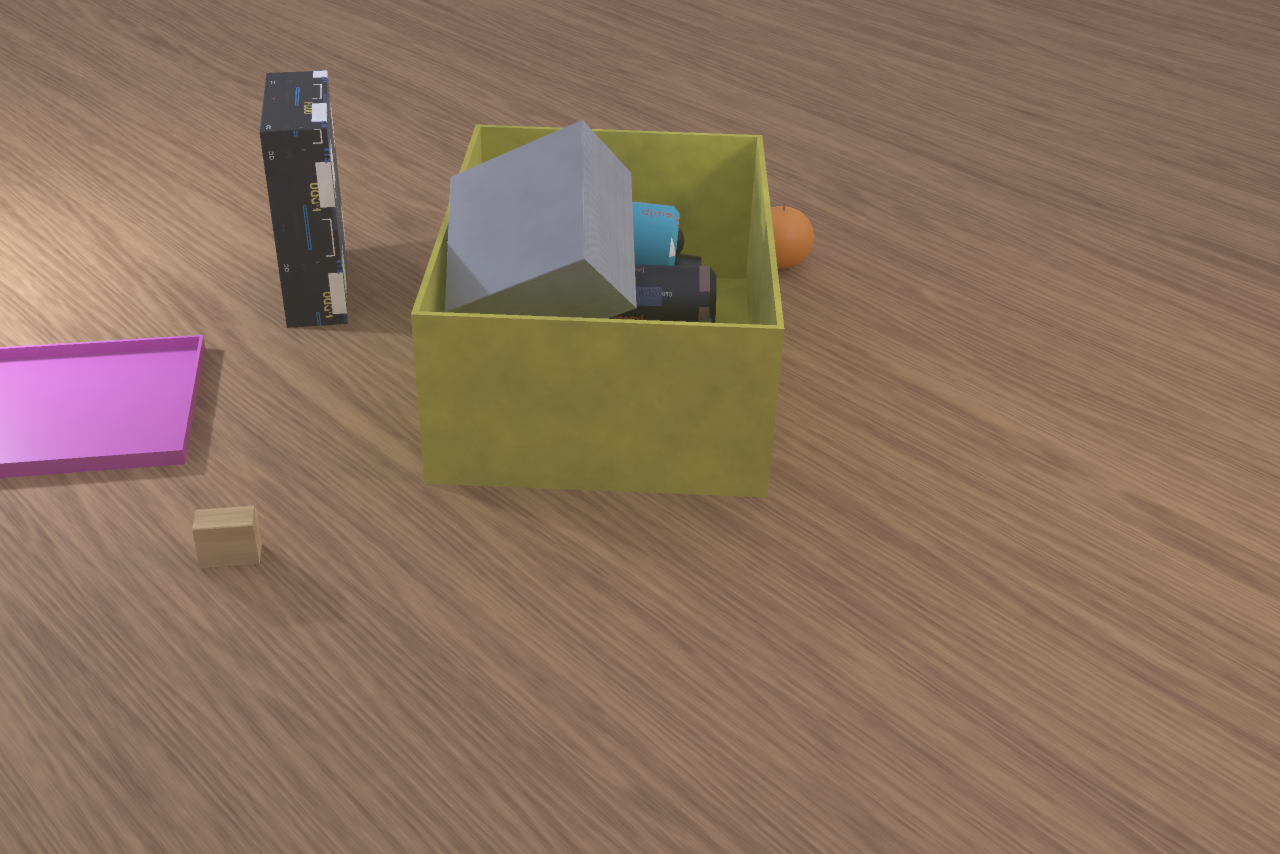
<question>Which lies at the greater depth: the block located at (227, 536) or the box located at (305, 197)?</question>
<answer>box</answer>
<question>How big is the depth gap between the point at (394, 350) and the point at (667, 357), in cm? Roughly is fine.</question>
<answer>26</answer>
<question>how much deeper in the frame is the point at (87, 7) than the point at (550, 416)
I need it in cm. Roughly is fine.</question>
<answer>108</answer>
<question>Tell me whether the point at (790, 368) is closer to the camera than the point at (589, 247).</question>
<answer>no</answer>
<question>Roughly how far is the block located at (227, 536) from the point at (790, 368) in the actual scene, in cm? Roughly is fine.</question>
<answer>58</answer>
